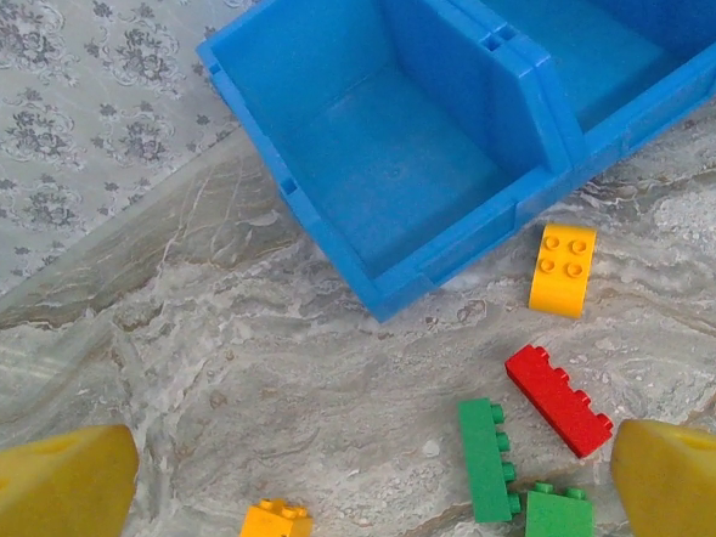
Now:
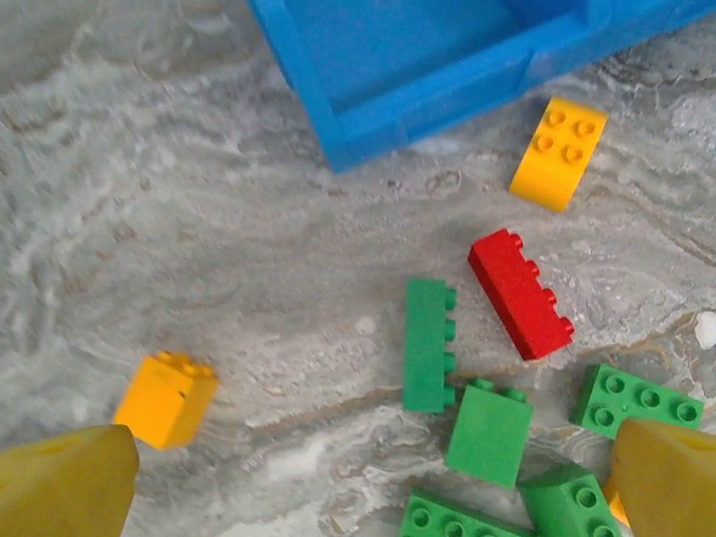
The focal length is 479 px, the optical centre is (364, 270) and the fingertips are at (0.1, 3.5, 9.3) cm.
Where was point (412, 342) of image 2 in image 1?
[471, 459]
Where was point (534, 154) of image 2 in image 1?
[541, 276]
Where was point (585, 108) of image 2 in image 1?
[575, 229]
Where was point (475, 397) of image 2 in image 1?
[538, 501]
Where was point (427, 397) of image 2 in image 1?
[495, 508]
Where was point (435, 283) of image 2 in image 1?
[481, 402]
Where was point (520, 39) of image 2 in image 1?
[505, 192]
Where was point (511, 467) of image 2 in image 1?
out of view
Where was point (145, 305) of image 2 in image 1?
[242, 460]
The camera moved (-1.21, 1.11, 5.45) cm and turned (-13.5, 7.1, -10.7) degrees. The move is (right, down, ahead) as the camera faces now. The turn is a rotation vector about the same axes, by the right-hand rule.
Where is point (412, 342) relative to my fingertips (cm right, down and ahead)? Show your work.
Same point in image 1: (471, 459)
Lens distortion: small
With the camera's turn undone = (471, 459) rotated by (13.5, -7.1, 10.7) degrees = (382, 346)
Parallax in x = 382 - 412 = -30 px
Pixels from centre = 382 - 364 = 18 px
Depth = (focal length × move right - pixels from centre × move ahead) / parallax = (479 × (-1.21) - 18 × 5.45) / (-30) = (-579.59 - 98.1) / (-30) = -677.69 / (-30) = 22.6 cm
Right of the camera = (x - centre x) × depth / focal length = (412 - 364) × 22.6 / 479 = 2.3 cm
Down from the camera = (y - centre y) × depth / focal length = (342 - 270) × 22.6 / 479 = 3.4 cm
Offset = (right, down, depth) - fingertips = (2.3, 3.4, 22.6) - (0.1, 3.5, 9.3) = (2.2, -0.1, 13.3) cm
Between the fingers? no
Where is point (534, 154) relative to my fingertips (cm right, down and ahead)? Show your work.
Same point in image 1: (541, 276)
Lens distortion: small
With the camera's turn undone = (541, 276) rotated by (13.5, -7.1, 10.7) degrees = (485, 191)
Parallax in x = 485 - 534 = -49 px
Pixels from centre = 485 - 364 = 121 px
Depth = (focal length × move right - pixels from centre × move ahead) / parallax = (479 × (-1.21) - 121 × 5.45) / (-49) = (-579.59 - 659.45) / (-49) = -1239.04 / (-49) = 25.3 cm
Right of the camera = (x - centre x) × depth / focal length = (534 - 364) × 25.3 / 479 = 9.0 cm
Down from the camera = (y - centre y) × depth / focal length = (154 - 270) × 25.3 / 479 = -6.1 cm
Offset = (right, down, depth) - fingertips = (9.0, -6.1, 25.3) - (0.1, 3.5, 9.3) = (8.9, -9.6, 16.0) cm
Between the fingers? no
